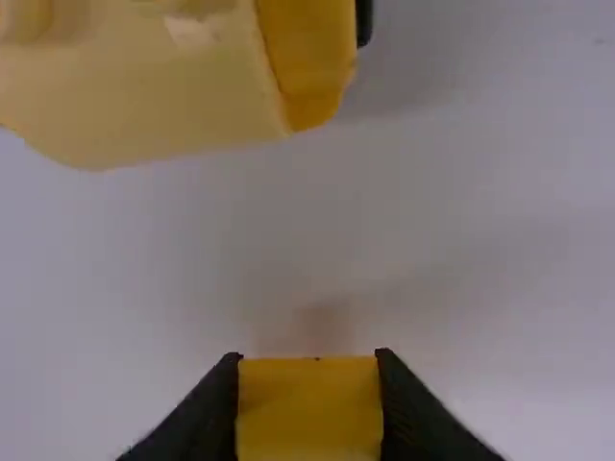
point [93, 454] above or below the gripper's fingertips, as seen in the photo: Below.
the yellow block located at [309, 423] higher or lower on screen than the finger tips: Lower.
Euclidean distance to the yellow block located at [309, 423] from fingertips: 1.8cm.
